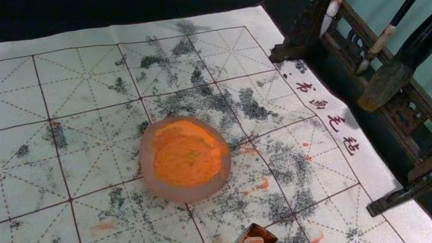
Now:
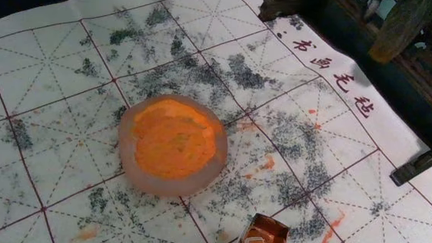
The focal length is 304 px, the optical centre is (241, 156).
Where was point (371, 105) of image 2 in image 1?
[357, 145]
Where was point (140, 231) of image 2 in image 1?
[149, 228]
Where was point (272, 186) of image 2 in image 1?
[265, 204]
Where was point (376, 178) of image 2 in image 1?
[354, 207]
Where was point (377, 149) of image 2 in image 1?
[358, 183]
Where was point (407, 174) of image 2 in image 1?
[380, 207]
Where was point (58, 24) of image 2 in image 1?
[99, 45]
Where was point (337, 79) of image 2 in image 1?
[330, 120]
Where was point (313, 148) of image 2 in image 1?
[303, 176]
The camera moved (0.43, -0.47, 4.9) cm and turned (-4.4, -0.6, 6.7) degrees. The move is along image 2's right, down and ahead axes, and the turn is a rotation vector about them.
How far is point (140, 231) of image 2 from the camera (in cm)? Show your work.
In image 1: (149, 228)
Lens distortion: small
Corrected for the turn = (149, 228) rotated by (4.4, 0.6, -6.7) degrees = (161, 213)
Parallax in x = 161 - 140 = 21 px
Pixels from centre = 161 - 241 = -80 px
Depth = (focal length * move right - pixels from centre * move ahead) / parallax = (304 * 0.43 - (-80) * 4.9) / 21 = (130.72 - (-392)) / 21 = 522.72 / 21 = 24.9 cm
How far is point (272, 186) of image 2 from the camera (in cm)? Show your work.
In image 1: (265, 204)
Lens distortion: small
Corrected for the turn = (265, 204) rotated by (4.4, 0.6, -6.7) degrees = (272, 177)
Parallax in y = 177 - 186 = -9 px, too small to triangulate
Depth by eye ≈ 27.0 cm
